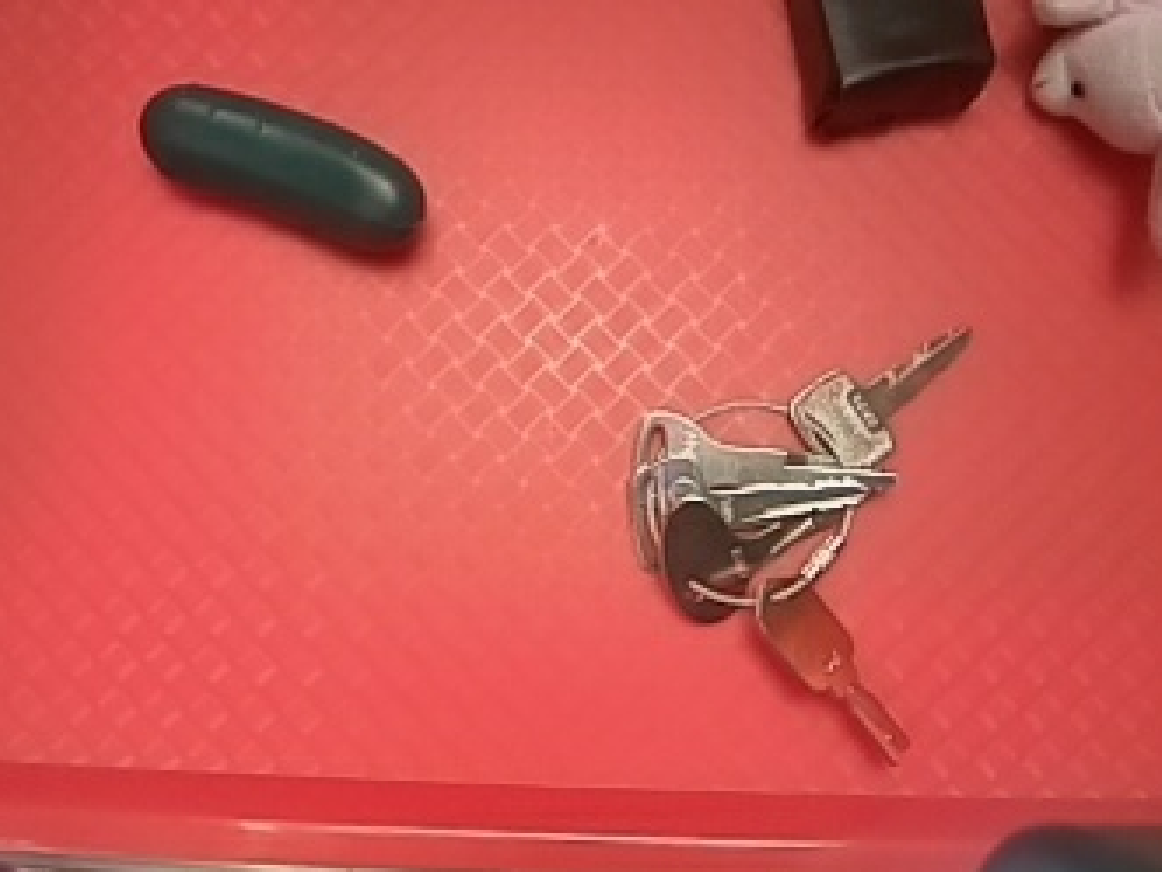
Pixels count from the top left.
Prompt: Vertically in the image, from the dark blue-grey capsule near (x=285, y=169) to the black box near (x=890, y=12): up or down?
Response: up

Prompt: Consider the dark blue-grey capsule near (x=285, y=169). Is the black box near (x=890, y=12) to its right or its left in the image?
Response: right

Prompt: Tell me whether the red tray near (x=124, y=677) needs to go down or up in the image to reach the black box near (x=890, y=12).
Response: up

Prompt: With the black box near (x=890, y=12) as the goal, is the required motion of the red tray near (x=124, y=677) to the left or to the right in the image?
Response: right

Prompt: Would a 5.1cm gap between the fingers be too small for the dark blue-grey capsule near (x=285, y=169)?
Response: no

